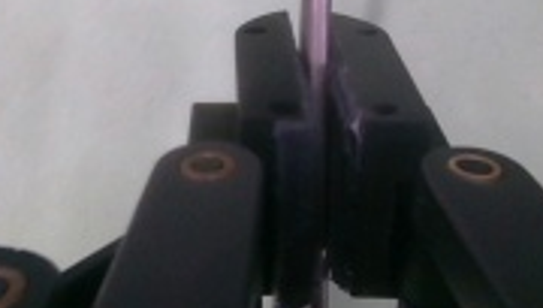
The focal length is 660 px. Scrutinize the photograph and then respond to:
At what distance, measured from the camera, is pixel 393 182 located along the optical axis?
0.274ft

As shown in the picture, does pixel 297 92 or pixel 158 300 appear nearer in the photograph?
pixel 158 300

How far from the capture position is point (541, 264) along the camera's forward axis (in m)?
0.06

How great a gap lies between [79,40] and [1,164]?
0.03 meters

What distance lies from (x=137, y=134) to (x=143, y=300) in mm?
101

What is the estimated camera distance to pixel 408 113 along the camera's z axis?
0.272ft

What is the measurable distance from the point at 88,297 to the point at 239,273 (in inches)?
0.72

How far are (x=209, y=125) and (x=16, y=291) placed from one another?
39 millimetres

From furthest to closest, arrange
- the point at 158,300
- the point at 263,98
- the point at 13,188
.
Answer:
1. the point at 13,188
2. the point at 263,98
3. the point at 158,300

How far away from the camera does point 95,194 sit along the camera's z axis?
0.15 metres

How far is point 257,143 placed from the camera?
8.5cm

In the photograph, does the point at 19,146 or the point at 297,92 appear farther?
the point at 19,146

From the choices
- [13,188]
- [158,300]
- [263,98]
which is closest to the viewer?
[158,300]

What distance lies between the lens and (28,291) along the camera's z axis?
2.42 inches

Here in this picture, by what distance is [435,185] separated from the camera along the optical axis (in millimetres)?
75

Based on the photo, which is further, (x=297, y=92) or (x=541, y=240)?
(x=297, y=92)

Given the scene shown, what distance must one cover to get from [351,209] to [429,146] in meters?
0.01

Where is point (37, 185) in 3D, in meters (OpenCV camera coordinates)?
(-0.055, 0.007, 0.152)

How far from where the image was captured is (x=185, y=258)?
0.207 feet

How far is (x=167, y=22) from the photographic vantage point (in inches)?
6.22

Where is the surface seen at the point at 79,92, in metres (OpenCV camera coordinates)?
(-0.046, -0.015, 0.155)

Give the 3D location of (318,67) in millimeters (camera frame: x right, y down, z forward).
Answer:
(7, -13, 98)
